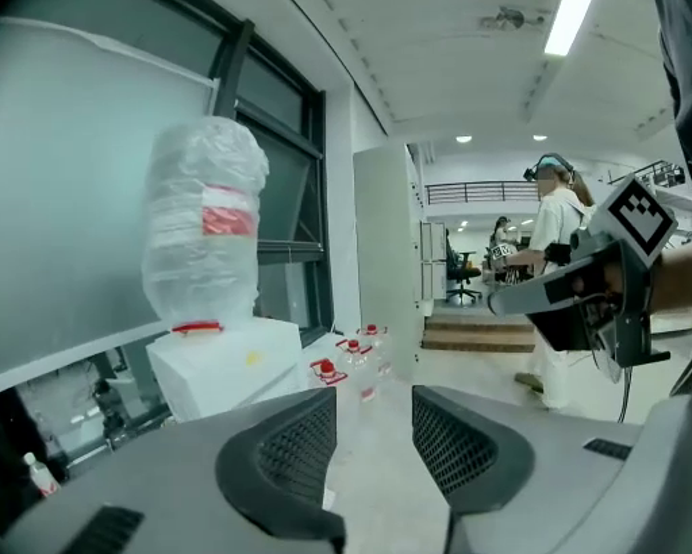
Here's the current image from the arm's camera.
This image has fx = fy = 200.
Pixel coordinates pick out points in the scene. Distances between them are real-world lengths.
**Question:** What's the straight distance from the spot at (281,226) over to the spot at (429,306)?
**Answer:** 203 cm

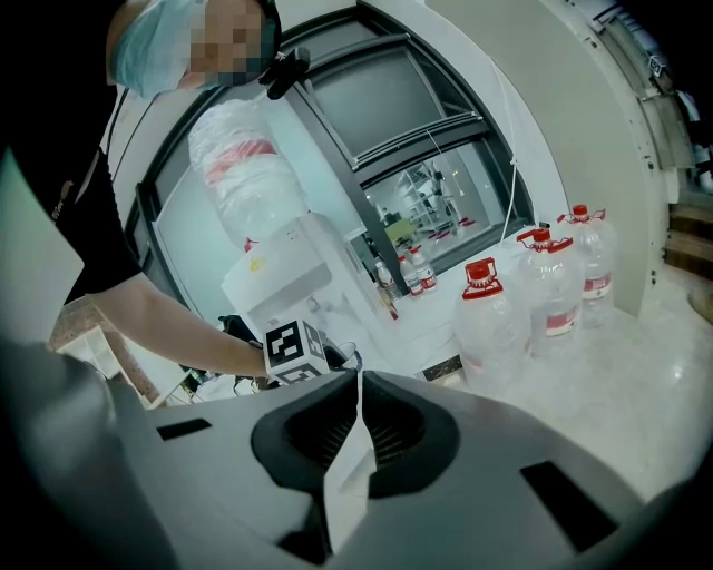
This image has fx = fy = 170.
**Question:** What's the straight distance from the spot at (442,308) over to the spot at (281,363)?
**Answer:** 69 cm

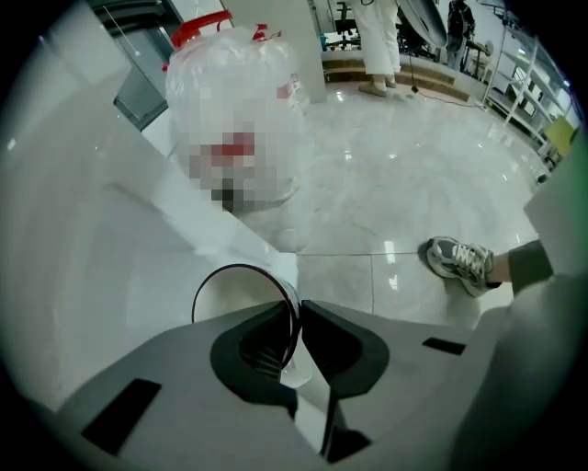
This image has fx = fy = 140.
**Question:** What's the straight distance from the spot at (208,120) over to the spot at (326,126)?
**Answer:** 62 cm

